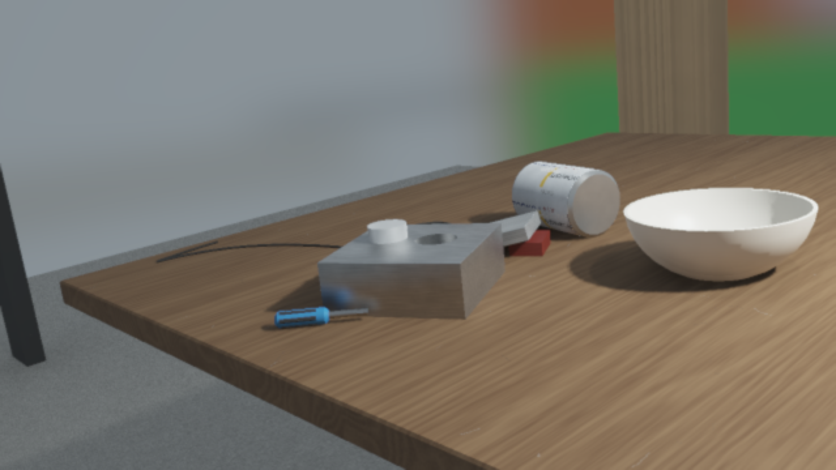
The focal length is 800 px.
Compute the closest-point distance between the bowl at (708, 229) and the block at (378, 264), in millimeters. About 116 millimetres.
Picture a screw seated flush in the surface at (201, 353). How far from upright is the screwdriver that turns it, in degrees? About 89°.
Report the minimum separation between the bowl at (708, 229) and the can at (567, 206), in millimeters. About 86 millimetres.
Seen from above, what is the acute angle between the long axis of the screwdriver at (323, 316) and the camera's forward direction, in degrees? About 88°.
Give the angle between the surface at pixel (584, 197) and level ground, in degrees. About 90°.
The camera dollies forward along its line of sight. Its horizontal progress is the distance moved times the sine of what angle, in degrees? About 76°.
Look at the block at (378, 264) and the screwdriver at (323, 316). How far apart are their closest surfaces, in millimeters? About 4 millimetres.
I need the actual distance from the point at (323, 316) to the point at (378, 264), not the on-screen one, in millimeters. About 65 millimetres.
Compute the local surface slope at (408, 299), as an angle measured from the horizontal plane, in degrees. About 90°.
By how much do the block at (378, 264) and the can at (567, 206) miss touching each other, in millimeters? About 108 millimetres.
